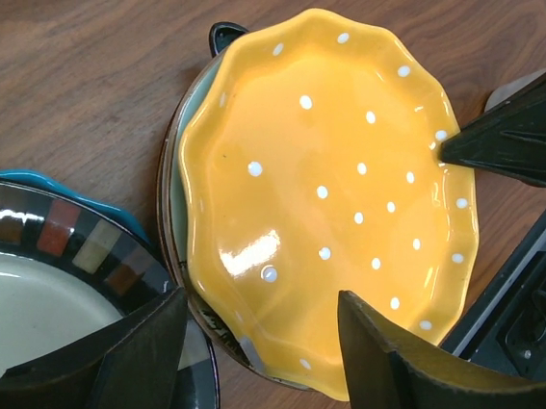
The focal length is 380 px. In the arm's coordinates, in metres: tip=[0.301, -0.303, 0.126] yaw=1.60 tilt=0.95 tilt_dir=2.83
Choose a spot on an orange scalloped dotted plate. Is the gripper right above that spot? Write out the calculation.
Orange scalloped dotted plate: pixel (320, 191)
Going straight down, the gripper lands at: (241, 289)
Offset right in the picture: about 0.046 m
Offset up in the picture: about 0.049 m
Picture right, in the arm's axes = (cos(yaw), sin(yaw)) = (cos(1.60), sin(1.60)) = (-0.029, 1.000)
Picture up, in the arm's axes = (-sin(yaw), cos(yaw)) = (-1.000, -0.029)
Move = offset right * picture right + offset up * picture up = 0.046 * (-0.029, 1.000) + 0.049 * (-1.000, -0.029) = (-0.050, 0.045) m
Target = tip + move = (0.301, -0.303) + (-0.050, 0.045) = (0.251, -0.258) m
Length of the move = sqrt((-0.050)^2 + 0.045^2) = 0.067 m
Lined up (within 0.02 m)? 0.067 >= 0.02, so no
